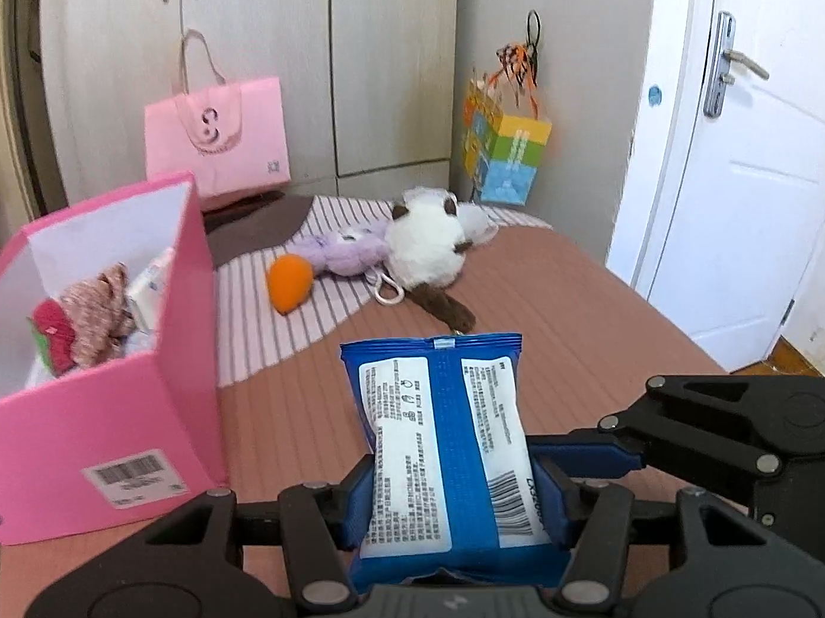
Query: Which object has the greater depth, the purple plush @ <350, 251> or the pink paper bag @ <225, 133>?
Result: The pink paper bag sits farther back.
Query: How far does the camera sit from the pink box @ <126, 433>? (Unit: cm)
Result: Maybe 15.9 cm.
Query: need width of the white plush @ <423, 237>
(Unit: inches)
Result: Somewhere near 2.4 in.
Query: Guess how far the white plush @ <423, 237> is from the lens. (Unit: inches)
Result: Close to 13.9 in.
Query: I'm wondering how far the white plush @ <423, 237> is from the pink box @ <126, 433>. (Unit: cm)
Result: Around 26.7 cm, point to point.
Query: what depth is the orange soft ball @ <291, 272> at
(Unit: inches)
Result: Its depth is about 13.5 in.
